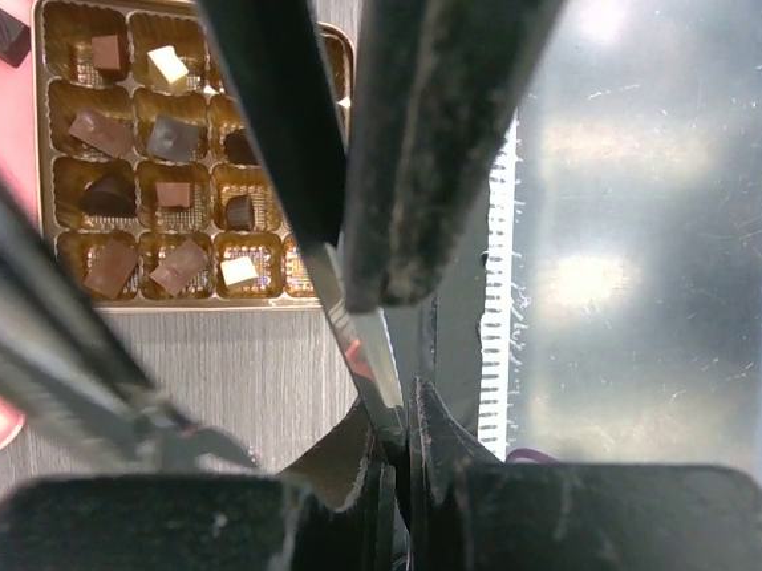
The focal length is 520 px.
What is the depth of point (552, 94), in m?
0.448
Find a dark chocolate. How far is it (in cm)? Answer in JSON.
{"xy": [110, 195], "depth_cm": 32.8}
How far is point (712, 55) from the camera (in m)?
0.501
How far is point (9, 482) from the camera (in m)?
0.338
